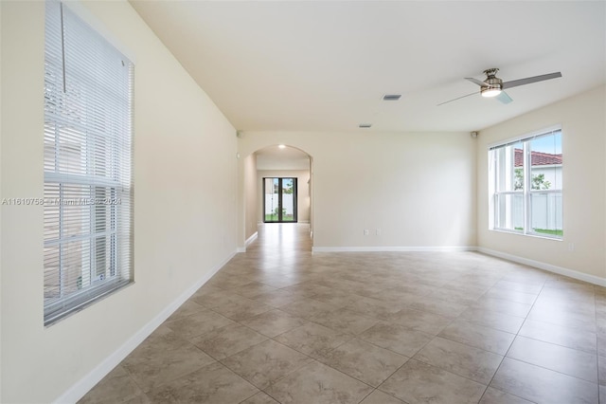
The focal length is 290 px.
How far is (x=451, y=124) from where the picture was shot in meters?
5.98

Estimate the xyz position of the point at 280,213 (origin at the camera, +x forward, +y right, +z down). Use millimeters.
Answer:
(14125, -1100, 585)

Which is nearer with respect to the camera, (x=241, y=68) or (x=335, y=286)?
(x=241, y=68)

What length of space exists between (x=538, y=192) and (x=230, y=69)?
5.52 metres

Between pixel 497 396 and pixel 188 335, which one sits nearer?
pixel 497 396

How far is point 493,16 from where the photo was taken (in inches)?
95.6

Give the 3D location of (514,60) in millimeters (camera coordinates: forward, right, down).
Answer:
(3148, 2332, -1560)

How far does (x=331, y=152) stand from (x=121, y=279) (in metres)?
5.17

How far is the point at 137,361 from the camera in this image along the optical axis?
2113mm

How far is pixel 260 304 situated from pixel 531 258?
16.5ft

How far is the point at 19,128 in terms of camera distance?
1.36 meters

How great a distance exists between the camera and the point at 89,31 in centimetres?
184

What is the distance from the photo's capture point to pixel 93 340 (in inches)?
72.6

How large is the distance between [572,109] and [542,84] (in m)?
0.99

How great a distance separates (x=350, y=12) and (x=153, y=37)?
5.89 ft

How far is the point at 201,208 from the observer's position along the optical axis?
398 cm

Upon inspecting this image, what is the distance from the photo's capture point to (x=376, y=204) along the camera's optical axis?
21.9 ft

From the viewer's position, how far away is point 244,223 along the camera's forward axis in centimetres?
663

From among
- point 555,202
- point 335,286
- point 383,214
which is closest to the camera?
point 335,286

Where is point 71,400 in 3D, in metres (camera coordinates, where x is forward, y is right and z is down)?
(1.64, -1.33, 1.14)

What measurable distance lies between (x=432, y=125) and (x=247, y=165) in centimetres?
430

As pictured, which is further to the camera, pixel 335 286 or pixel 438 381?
pixel 335 286

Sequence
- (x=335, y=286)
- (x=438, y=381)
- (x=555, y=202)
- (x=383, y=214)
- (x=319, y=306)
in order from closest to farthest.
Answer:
(x=438, y=381) < (x=319, y=306) < (x=335, y=286) < (x=555, y=202) < (x=383, y=214)
